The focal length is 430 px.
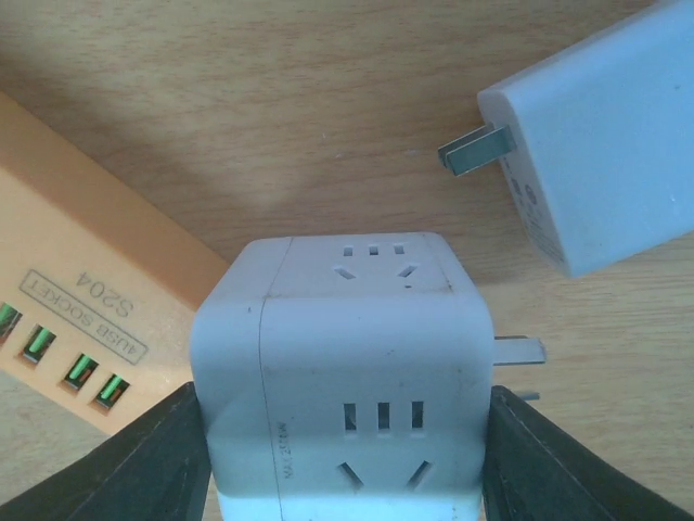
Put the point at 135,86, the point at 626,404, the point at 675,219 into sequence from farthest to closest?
the point at 626,404, the point at 135,86, the point at 675,219

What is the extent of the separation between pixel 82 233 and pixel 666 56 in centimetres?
13.2

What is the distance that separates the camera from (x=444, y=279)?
0.09 meters

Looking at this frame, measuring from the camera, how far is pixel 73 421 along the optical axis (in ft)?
0.51

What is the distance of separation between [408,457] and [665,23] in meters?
0.10

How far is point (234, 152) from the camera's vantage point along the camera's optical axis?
0.12m

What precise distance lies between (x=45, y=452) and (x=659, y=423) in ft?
0.74

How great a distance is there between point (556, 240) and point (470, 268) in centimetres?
3.4

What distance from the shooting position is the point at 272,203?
126 mm

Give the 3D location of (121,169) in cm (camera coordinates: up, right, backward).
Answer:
(2.6, -6.5, -12.4)

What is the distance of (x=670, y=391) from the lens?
0.477ft

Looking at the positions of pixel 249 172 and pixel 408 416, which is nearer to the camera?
pixel 408 416

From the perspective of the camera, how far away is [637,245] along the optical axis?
0.10 meters

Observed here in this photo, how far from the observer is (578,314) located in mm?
136

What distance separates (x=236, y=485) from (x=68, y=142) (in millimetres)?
104

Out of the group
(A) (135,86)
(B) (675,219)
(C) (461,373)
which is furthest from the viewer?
(A) (135,86)

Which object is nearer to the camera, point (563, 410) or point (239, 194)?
point (239, 194)

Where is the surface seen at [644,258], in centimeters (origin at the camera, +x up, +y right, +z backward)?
(0.0, 9.2, -13.0)

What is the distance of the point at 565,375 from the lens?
0.14 meters

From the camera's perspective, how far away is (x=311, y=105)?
117mm

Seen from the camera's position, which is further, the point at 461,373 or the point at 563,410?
the point at 563,410

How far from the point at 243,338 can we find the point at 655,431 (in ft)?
0.52

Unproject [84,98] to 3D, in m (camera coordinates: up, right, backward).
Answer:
(0.044, -0.072, -0.117)
